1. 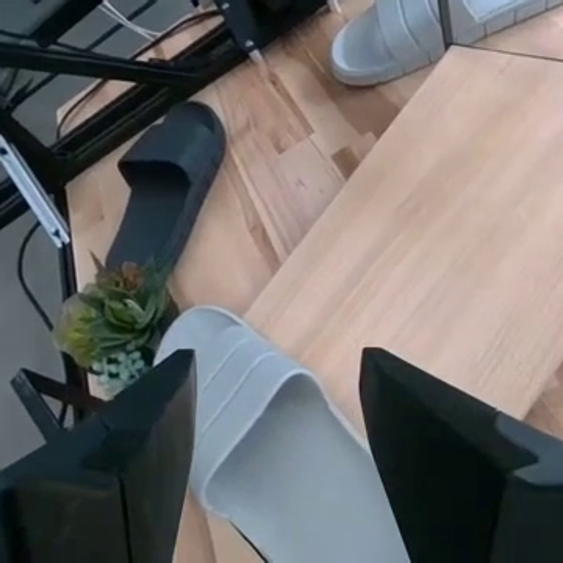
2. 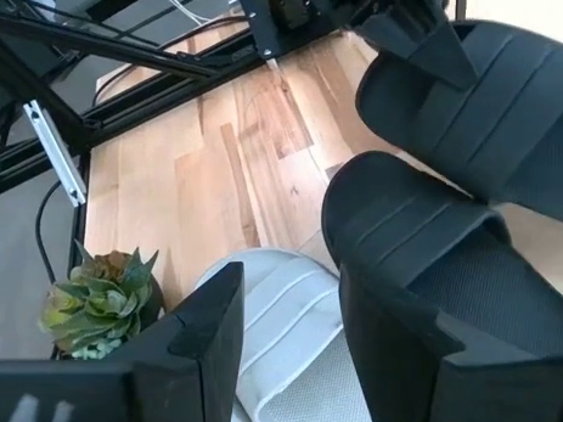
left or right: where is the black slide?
right
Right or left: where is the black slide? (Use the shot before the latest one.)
left
